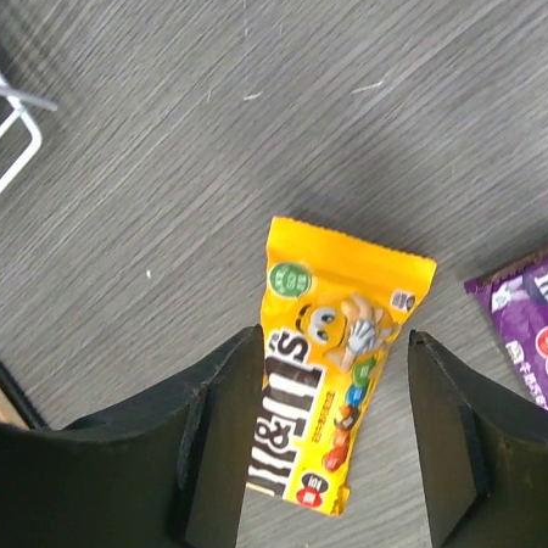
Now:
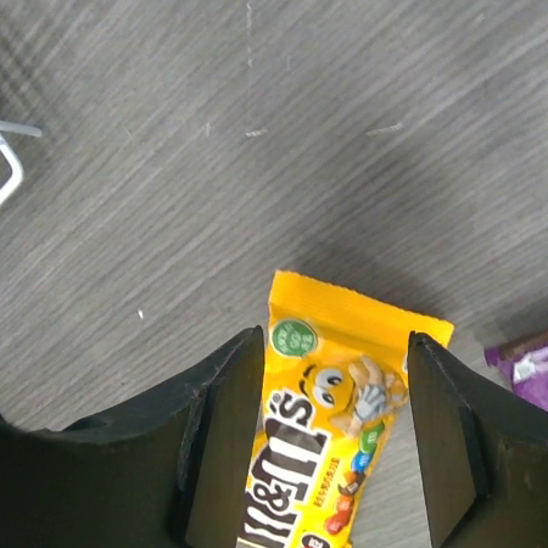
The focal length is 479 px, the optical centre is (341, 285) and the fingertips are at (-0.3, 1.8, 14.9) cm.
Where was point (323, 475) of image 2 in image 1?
[319, 409]
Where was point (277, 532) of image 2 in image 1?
[278, 472]
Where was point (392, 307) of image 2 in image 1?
[380, 248]
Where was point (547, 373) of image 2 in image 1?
[522, 300]
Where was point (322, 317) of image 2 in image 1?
[316, 259]
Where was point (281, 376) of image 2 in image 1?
[279, 317]
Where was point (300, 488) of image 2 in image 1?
[298, 424]
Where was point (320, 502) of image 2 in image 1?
[318, 437]
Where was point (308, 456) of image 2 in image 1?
[305, 390]
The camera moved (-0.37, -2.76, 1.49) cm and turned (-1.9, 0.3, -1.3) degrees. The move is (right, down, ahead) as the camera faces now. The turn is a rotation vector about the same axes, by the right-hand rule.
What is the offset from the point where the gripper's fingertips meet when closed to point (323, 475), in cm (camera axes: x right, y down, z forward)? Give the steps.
In image 1: (319, 409)
Lens distortion: small
With the camera's turn undone = (319, 409) rotated by (1.9, -0.3, 1.3) degrees = (314, 392)
Shift in y = 392 - 475 = -83 px
Pixels from centre = 392 - 285 = 107 px
Depth = (focal length × move down - pixels from centre × move ahead) / shift = (479 × (-2.76) - 107 × 1.49) / (-83) = (-1322.04 - 159.43) / (-83) = -1481.47 / (-83) = 17.8 cm
Right of the camera = (x - centre x) × depth / focal length = (323 - 341) × 17.8 / 479 = -0.7 cm
Down from the camera = (y - centre y) × depth / focal length = (475 - 285) × 17.8 / 479 = 7.1 cm
From the fingertips = (right, down, depth) - fingertips = (-0.7, 7.1, 17.8) - (-0.3, 1.8, 14.9) = (-0.4, 5.3, 2.9) cm
Between the fingers? no
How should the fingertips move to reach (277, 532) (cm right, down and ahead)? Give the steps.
In image 1: (278, 472)
Lens distortion: small
With the camera's turn undone = (278, 472) rotated by (1.9, -0.3, 1.3) degrees = (272, 453)
Shift in y = 453 - 532 = -79 px
Pixels from centre = 453 - 285 = 168 px
Depth = (focal length × move down - pixels from centre × move ahead) / shift = (479 × (-2.76) - 168 × 1.49) / (-79) = (-1322.04 - 250.32) / (-79) = -1572.36 / (-79) = 19.9 cm
Right of the camera = (x - centre x) × depth / focal length = (277 - 341) × 19.9 / 479 = -2.7 cm
Down from the camera = (y - centre y) × depth / focal length = (532 - 285) × 19.9 / 479 = 10.3 cm
From the fingertips = (right, down, depth) - fingertips = (-2.7, 10.3, 19.9) - (-0.3, 1.8, 14.9) = (-2.4, 8.5, 5.0) cm
Between the fingers? no
